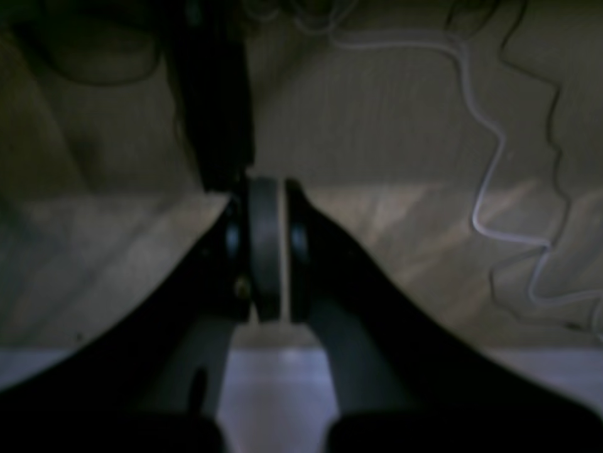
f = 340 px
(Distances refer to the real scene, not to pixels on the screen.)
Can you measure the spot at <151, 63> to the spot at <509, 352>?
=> 52.1 in
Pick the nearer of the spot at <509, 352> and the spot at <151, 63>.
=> The spot at <151, 63>
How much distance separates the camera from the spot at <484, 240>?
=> 33.9 in
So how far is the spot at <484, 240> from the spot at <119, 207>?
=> 33.9 in
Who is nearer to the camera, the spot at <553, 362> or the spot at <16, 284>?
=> The spot at <16, 284>
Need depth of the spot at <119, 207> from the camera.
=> 29.4 in
